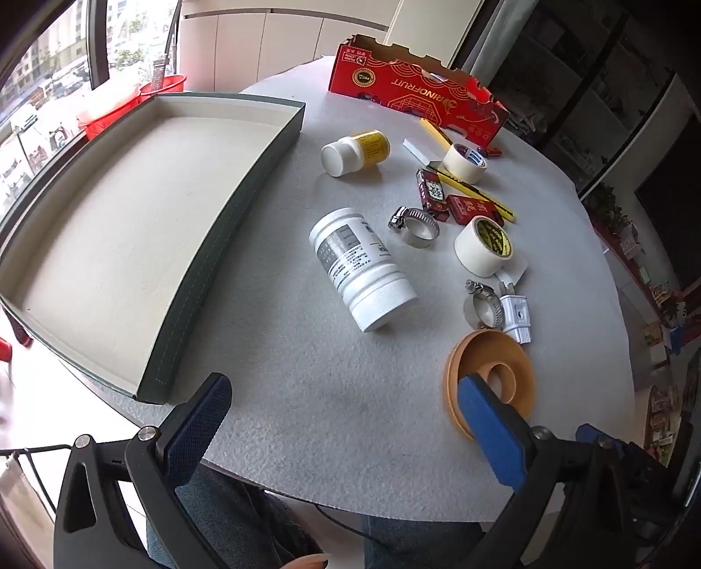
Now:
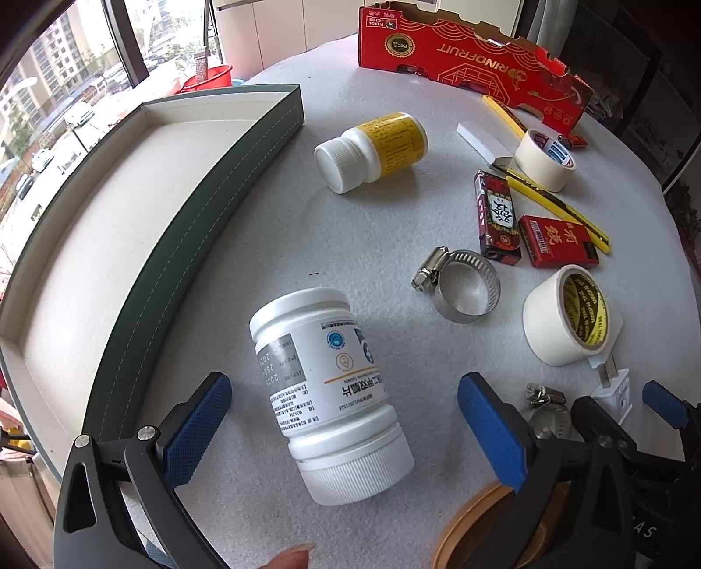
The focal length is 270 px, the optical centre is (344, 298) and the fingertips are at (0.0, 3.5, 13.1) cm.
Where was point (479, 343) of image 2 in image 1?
[431, 259]
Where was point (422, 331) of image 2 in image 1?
[398, 250]
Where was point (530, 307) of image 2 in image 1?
[459, 242]
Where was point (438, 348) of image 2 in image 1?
[408, 259]
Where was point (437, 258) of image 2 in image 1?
[401, 211]
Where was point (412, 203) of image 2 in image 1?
[379, 185]
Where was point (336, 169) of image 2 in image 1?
[340, 160]
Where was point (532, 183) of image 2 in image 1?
[454, 177]
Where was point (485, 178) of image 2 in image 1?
[424, 173]
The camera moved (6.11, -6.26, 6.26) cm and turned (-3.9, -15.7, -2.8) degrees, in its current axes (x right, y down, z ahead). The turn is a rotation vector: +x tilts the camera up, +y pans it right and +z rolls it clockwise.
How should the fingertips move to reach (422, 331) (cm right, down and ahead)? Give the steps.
Same point in image 1: (398, 250)
Lens distortion: small
Without the rotation = (398, 250) rotated by (3.9, 15.7, 2.8) degrees = (486, 230)
Disparity in y = 230 − 331 = -101 px
Pixels from centre = 230 − 298 = -68 px
Depth = (focal length × move down − pixels from centre × move ahead) / disparity = (270 × (-6.26) − (-68) × 6.26) / (-101) = (-1690.2 − (-425.68)) / (-101) = -1264.52 / (-101) = 12.5 cm
Right of the camera ≈ 3.8 cm
Down from the camera ≈ 1.6 cm
From the fingertips = (right, down, depth) − fingertips = (3.8, 1.6, 12.5) − (0.0, 3.5, 13.1) = (3.8, -1.9, -0.6) cm
Is that point where the fingertips would close? no
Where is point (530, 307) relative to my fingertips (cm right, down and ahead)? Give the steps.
Same point in image 1: (459, 242)
Lens distortion: too large to triangulate
Depth ≈ 11.4 cm
Right of the camera ≈ 9.6 cm
Down from the camera ≈ 0.4 cm
From the fingertips = (right, down, depth) − fingertips = (9.6, 0.4, 11.4) − (0.0, 3.5, 13.1) = (9.6, -3.1, -1.7) cm
Is that point where the fingertips would close? no
